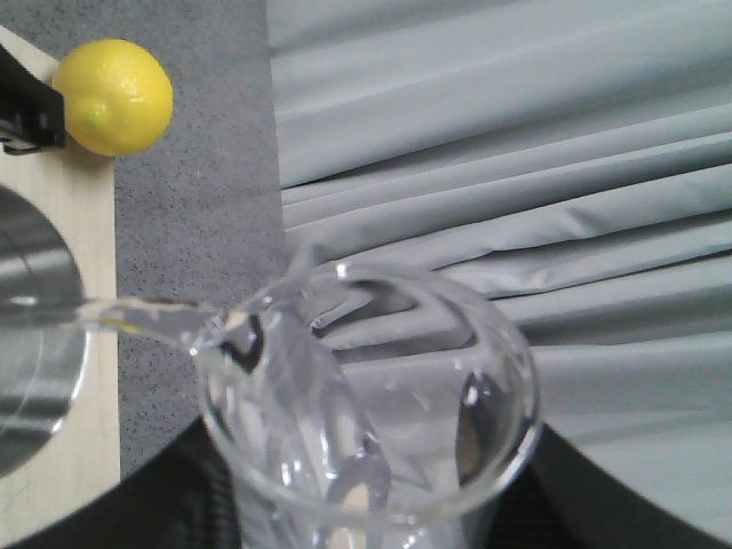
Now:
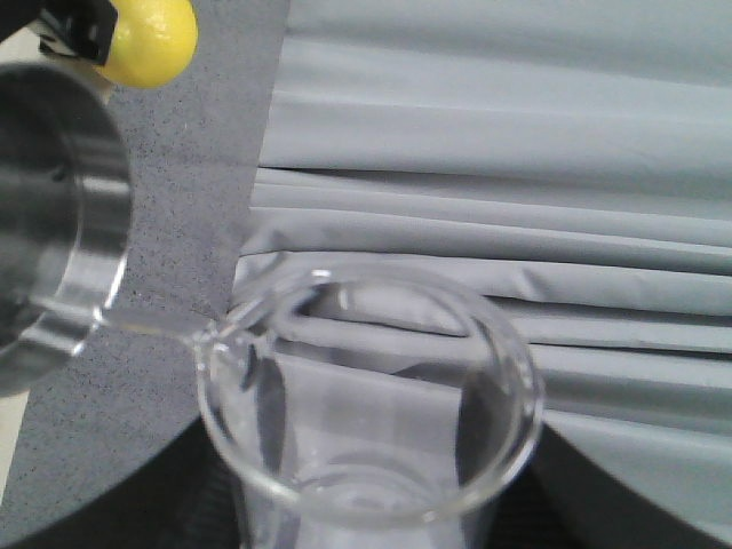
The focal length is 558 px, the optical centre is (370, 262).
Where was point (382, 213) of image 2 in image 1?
[410, 197]
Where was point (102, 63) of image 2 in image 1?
[63, 146]
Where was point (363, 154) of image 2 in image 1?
[376, 146]
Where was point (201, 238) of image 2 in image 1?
[246, 272]
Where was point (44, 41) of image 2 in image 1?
[4, 144]
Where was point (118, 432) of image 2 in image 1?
hidden
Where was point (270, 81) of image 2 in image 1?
[269, 105]
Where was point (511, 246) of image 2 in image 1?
[548, 190]
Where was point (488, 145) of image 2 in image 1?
[496, 97]
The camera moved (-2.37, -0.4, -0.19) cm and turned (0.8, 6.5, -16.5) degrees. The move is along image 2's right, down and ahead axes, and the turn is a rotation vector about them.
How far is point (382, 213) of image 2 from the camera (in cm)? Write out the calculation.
Same point in image 1: (410, 197)
Lens distortion: small
Corrected for the turn = (410, 197) rotated by (-0.8, -6.5, 16.5) degrees = (363, 210)
Parallax in x = 363 - 382 = -19 px
Pixels from centre = 363 - 370 = -7 px
Depth = (focal length * move right - pixels from centre * move ahead) / parallax = (558 * (-2.37) - (-7) * (-0.19)) / (-19) = (-1322.46 - 1.33) / (-19) = -1323.79 / (-19) = 69.7 cm
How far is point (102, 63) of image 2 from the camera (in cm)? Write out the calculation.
Same point in image 1: (63, 146)
Lens distortion: small
Corrected for the turn = (63, 146) rotated by (-0.8, -6.5, 16.5) degrees = (26, 49)
Parallax in x = 26 - 102 = -76 px
Pixels from centre = 26 - 370 = -344 px
Depth = (focal length * move right - pixels from centre * move ahead) / parallax = (558 * (-2.37) - (-344) * (-0.19)) / (-76) = (-1322.46 - 65.36) / (-76) = -1387.82 / (-76) = 18.3 cm
